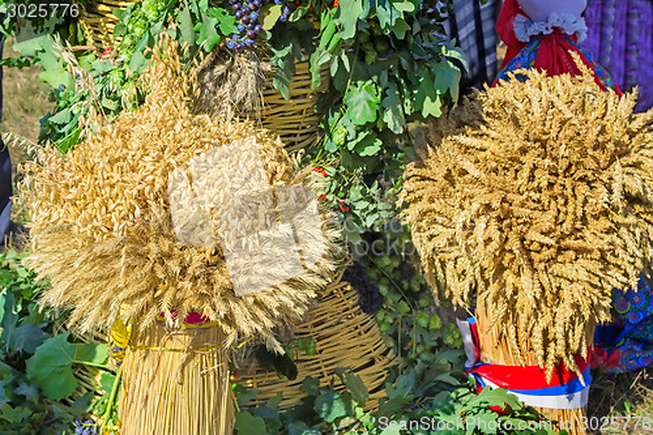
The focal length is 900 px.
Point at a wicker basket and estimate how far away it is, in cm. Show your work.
Location: (332, 352)
Edges: (244, 405), (375, 324)
Apparent size = √((375 − 244)² + (405 − 324)²) = 154 px
Actual size ≈ 29.5 cm
Distance from the camera = focal length × actual size / apparent size = 900 × 29.5 / 154 = 172.4 cm
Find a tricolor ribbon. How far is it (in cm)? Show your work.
Location: (526, 376)
Edges: (465, 353), (587, 399)
Apparent size = √((587 − 465)² + (399 − 353)²) = 130 px
Actual size ≈ 22.3 cm
Distance from the camera = focal length × actual size / apparent size = 900 × 22.3 / 130 = 154.4 cm
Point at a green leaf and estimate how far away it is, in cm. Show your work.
Location: (54, 367)
Edges: (54, 337), (54, 399)
Apparent size = 399 − 337 = 62 px
Actual size ≈ 10.8 cm
Distance from the camera = focal length × actual size / apparent size = 900 × 10.8 / 62 = 156.8 cm
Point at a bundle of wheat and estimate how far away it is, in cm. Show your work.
Location: (178, 242)
Edges: (154, 50), (225, 430)
Apparent size = √((225 − 154)² + (430 − 50)²) = 387 px
Actual size ≈ 52.1 cm
Distance from the camera = focal length × actual size / apparent size = 900 × 52.1 / 387 = 121.2 cm
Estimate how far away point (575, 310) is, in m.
1.418
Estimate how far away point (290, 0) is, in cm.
147.2
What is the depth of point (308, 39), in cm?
152.4
